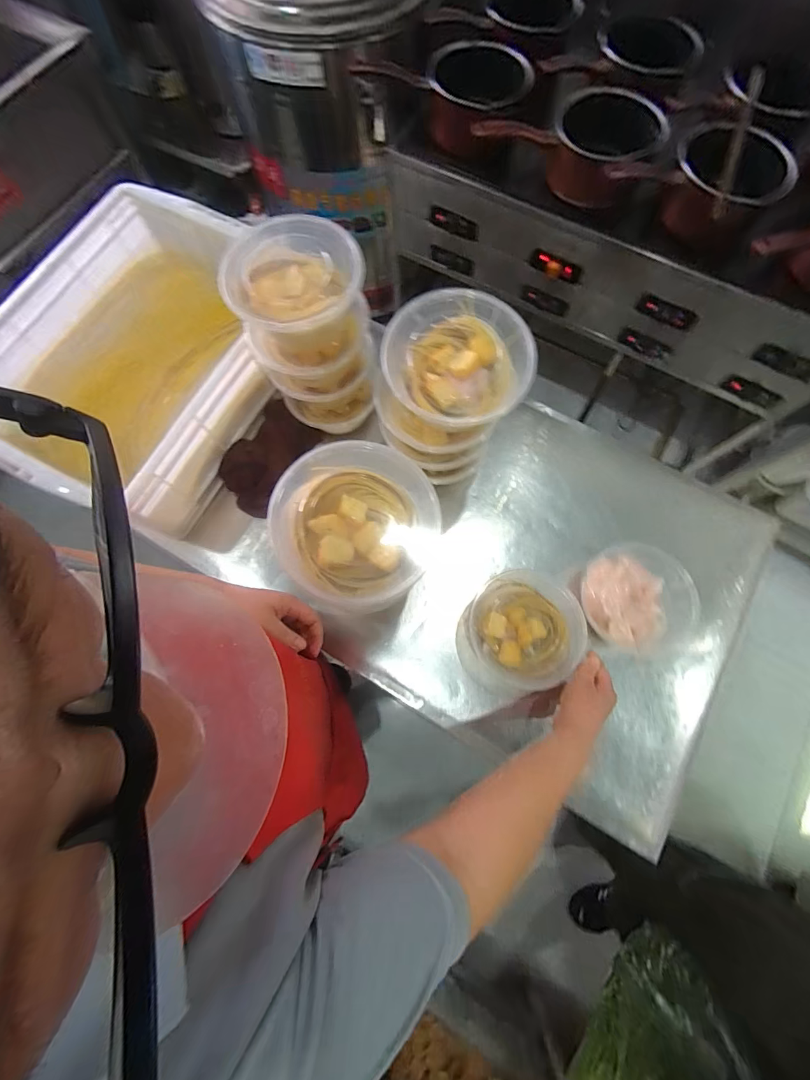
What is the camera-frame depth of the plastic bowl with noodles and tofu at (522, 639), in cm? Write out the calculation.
Edges: (456, 631), (588, 632)
True span across the line of sight ≈ 21.0 cm
Apparent span = √((588 - 456)² + (632 - 631)²) = 132 px
Focal length ≈ 400 px
Distance = focal length × true span / apparent span = 400 × 21.0 / 132 = 63.6 cm
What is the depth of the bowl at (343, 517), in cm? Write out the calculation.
Edges: (354, 440), (354, 616)
True span across the line of sight ≈ 19.0 cm
Apparent span = 616 - 440 = 176 px
Distance = focal length × true span / apparent span = 400 × 19.0 / 176 = 43.2 cm
